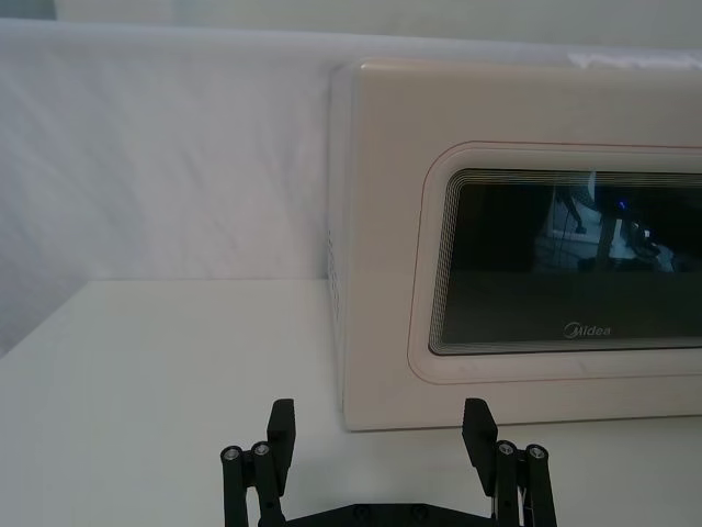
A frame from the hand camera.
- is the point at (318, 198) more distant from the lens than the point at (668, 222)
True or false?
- true
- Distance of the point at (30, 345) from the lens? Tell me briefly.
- Approximately 41.6cm.
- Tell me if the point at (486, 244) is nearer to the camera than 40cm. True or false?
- true
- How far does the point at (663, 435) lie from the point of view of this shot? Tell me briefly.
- Its depth is about 32.7cm.
